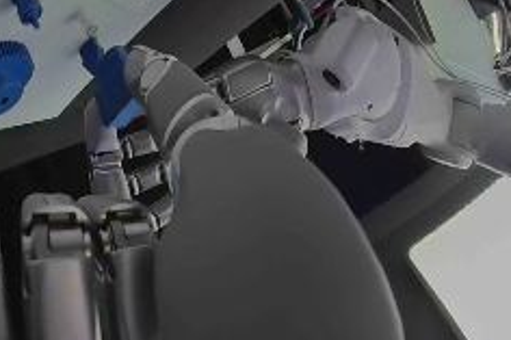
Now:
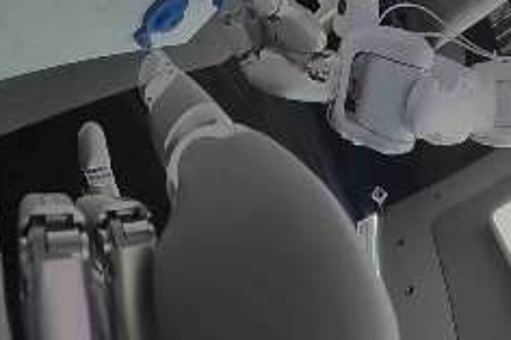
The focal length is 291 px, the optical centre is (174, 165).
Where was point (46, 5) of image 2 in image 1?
out of view
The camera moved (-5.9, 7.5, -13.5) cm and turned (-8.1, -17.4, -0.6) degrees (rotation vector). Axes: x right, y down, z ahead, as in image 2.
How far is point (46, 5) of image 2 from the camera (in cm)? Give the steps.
In image 1: out of view, so can't triangulate
Estimated depth ~ 20.6 cm
